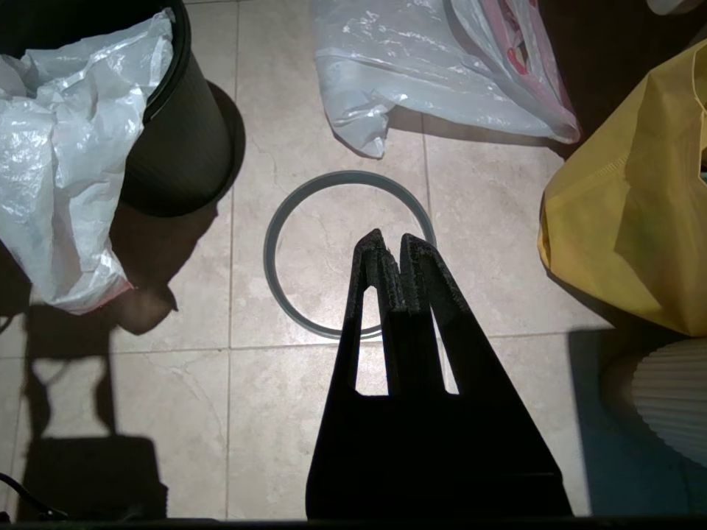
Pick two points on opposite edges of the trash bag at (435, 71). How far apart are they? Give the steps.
Real span ≈ 34.3 cm
Opposite edges: (318, 80), (555, 63)
Span in pixels = √((555 - 318)² + (80 - 63)²) = 238 px
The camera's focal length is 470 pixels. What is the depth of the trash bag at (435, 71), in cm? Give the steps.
Distance from the camera = focal length × real span / span in pixels = 470 × 34.3 / 238 = 67.7 cm
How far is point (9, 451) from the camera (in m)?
0.64
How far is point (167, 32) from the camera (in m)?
0.54
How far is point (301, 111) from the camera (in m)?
0.74
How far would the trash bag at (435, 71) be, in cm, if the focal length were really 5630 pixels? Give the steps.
Distance from the camera = focal length × real span / span in pixels = 5630 × 34.3 / 238 = 811.4 cm
